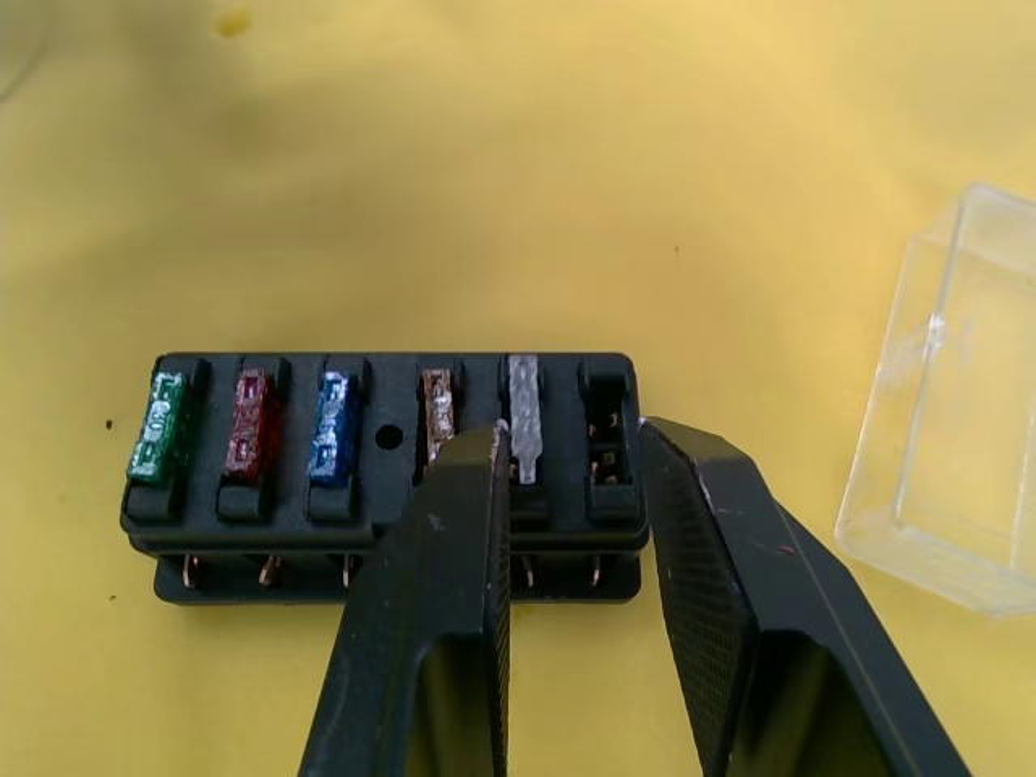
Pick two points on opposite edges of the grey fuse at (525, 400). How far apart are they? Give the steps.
Real span ≈ 2.5 cm
Endpoints: (524, 354), (528, 484)
Span in pixels = √((528 - 524)² + (484 - 354)²) = 130 px
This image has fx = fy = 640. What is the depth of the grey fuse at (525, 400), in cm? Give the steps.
Depth = focal length · real span / span in pixels = 640 · 2.5 / 130 = 12.3 cm
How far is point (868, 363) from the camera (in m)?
0.152
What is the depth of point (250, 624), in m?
0.126
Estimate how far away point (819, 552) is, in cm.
6.5
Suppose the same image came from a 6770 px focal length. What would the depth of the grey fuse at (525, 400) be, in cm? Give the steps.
Depth = focal length · real span / span in pixels = 6770 · 2.5 / 130 = 130.2 cm
